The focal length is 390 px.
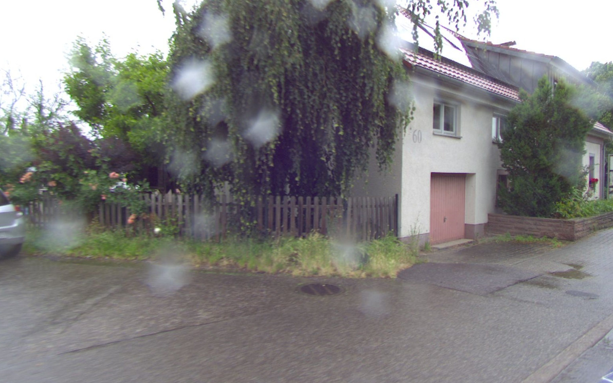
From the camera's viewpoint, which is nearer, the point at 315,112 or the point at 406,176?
the point at 315,112

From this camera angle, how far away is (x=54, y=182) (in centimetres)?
898

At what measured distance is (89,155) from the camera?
8951 mm

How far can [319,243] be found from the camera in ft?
24.4

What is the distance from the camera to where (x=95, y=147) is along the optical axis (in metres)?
9.63

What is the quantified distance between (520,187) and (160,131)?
978cm

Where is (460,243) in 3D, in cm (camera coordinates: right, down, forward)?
(418, 136, 1086)

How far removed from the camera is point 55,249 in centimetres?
819

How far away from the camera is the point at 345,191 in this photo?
8.71 meters

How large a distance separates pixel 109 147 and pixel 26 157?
237cm

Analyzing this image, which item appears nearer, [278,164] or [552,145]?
[278,164]

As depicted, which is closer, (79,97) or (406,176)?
(406,176)

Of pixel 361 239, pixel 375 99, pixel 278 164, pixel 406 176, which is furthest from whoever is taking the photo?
pixel 406 176

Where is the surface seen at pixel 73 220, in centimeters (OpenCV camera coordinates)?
(-559, 66, 932)

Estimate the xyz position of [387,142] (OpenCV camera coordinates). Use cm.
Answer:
(157, -91, 766)

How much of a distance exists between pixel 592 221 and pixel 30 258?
1422cm

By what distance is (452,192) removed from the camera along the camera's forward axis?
36.8ft

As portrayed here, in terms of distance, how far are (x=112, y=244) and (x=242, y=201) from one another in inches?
112

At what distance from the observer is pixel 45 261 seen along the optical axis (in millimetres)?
7325

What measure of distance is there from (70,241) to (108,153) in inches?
85.2

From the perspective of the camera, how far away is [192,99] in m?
7.42

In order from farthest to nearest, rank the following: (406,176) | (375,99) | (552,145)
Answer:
(552,145), (406,176), (375,99)

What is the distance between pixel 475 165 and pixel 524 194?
5.28 feet
